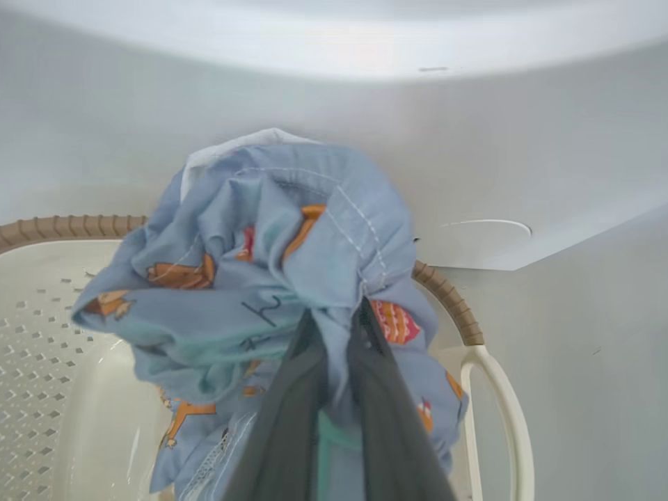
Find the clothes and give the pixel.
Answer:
(294, 243)

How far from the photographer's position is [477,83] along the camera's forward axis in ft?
0.433

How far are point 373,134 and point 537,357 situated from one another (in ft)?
1.049

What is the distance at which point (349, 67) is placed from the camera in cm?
12.2

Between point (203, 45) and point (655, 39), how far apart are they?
0.527 feet

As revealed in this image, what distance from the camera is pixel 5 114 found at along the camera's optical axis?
133 mm

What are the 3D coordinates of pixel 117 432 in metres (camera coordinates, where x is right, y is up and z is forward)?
(-0.156, -0.132, 0.251)

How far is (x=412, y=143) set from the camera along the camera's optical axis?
0.169 metres

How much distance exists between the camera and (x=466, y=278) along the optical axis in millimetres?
361

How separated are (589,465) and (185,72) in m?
0.462

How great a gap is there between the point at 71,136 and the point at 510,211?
0.277 m

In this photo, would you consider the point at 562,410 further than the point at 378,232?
Yes

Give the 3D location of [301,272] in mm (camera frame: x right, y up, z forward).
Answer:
(-8, -6, 91)

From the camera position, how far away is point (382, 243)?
0.099 meters

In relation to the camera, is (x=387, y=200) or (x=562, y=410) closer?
(x=387, y=200)

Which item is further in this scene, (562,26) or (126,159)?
(126,159)

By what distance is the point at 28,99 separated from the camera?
0.417 feet

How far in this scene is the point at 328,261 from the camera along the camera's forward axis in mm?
91
